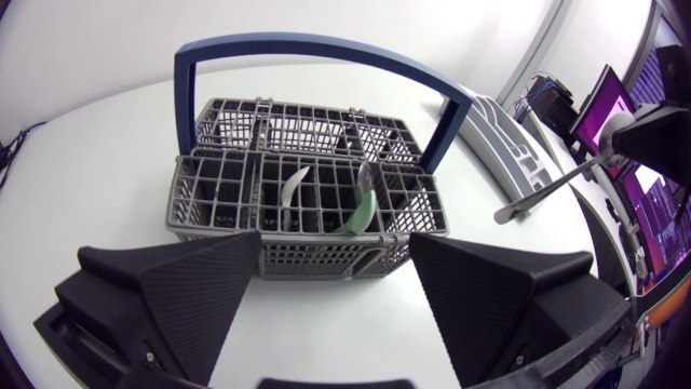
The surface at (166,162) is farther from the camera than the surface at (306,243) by 13.1 centimeters.
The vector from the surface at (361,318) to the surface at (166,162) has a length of 32.6 centimeters.
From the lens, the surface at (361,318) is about 23.3 centimeters away.
